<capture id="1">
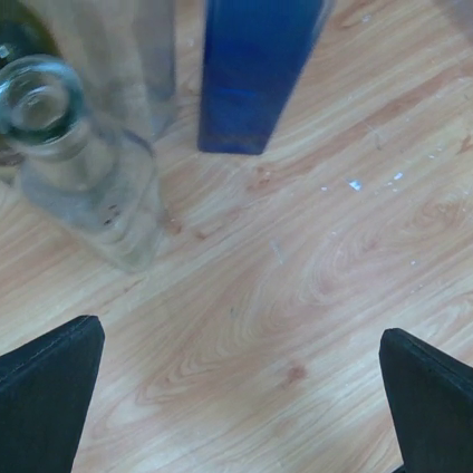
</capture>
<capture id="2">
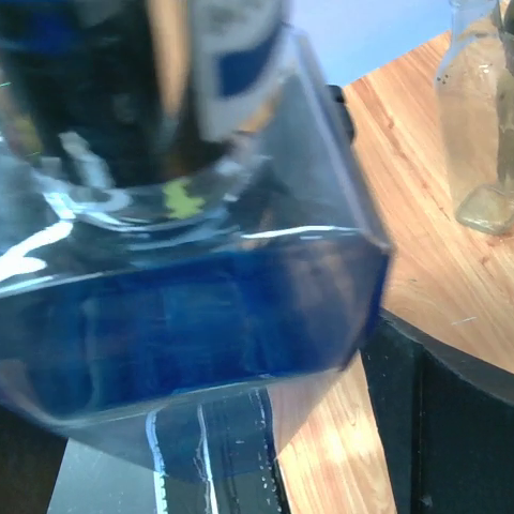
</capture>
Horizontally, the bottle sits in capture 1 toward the left.
